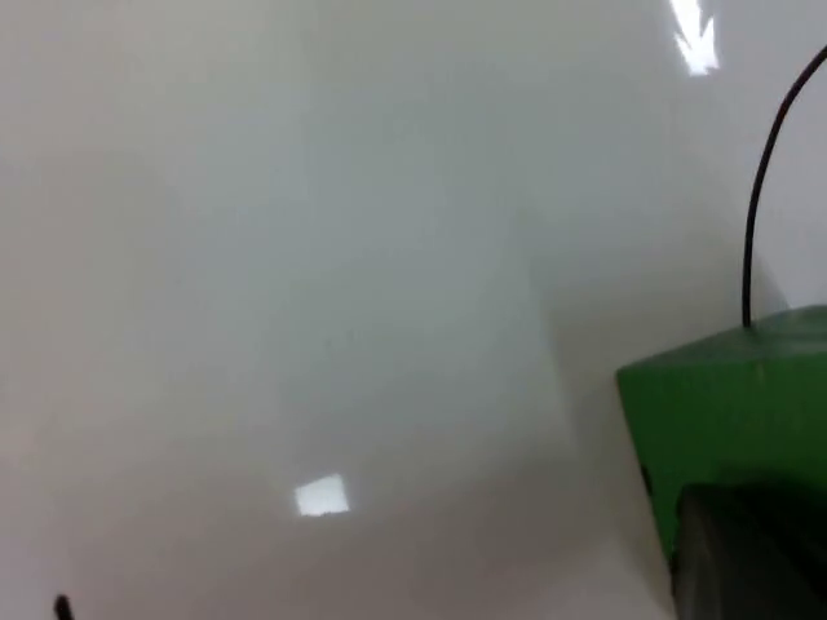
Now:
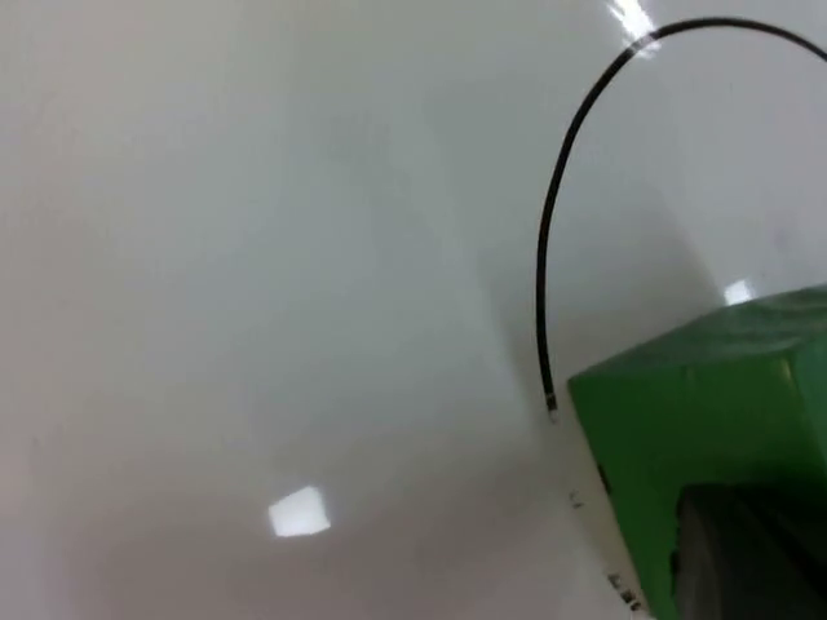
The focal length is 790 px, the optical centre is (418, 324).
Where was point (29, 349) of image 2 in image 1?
[314, 269]
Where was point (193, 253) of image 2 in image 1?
[449, 198]
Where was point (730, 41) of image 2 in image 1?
out of view
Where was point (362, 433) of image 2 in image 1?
[581, 385]
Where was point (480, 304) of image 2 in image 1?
[687, 276]
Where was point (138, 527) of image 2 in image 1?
[394, 445]
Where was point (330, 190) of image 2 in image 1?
[565, 153]
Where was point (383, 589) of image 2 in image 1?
[592, 534]
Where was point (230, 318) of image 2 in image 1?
[477, 262]
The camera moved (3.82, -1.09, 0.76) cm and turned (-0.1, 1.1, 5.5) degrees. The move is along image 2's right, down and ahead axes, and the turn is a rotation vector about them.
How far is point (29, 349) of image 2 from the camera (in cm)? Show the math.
In image 1: (314, 269)
Lens distortion: small
Without the rotation = (314, 269) rotated by (0.1, -1.1, -5.5) degrees = (294, 278)
Parallax in x = 294 - 29 = 265 px
Pixels from centre = 294 - 418 = -124 px
Depth = (focal length * move right - pixels from centre * move ahead) / parallax = (790 * 3.82 - (-124) * 0.76) / 265 = (3017.8 - (-94.24)) / 265 = 3112.04 / 265 = 11.7 cm
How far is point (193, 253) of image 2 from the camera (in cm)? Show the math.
In image 1: (449, 198)
Lens distortion: small
Without the rotation = (449, 198) rotated by (0.1, -1.1, -5.5) degrees = (422, 195)
Parallax in x = 422 - 193 = 229 px
Pixels from centre = 422 - 418 = 4 px
Depth = (focal length * move right - pixels from centre * move ahead) / parallax = (790 * 3.82 - 4 * 0.76) / 229 = (3017.8 - 3.04) / 229 = 3014.76 / 229 = 13.2 cm
